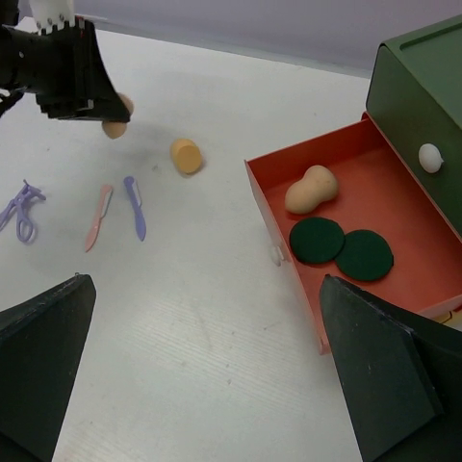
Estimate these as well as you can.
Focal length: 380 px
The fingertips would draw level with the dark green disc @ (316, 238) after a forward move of 0.156 metres.
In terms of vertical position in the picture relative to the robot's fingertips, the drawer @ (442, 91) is further up.
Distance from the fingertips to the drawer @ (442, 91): 0.227 metres.
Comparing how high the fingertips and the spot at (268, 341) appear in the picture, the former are higher.
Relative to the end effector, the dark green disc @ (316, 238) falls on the right.
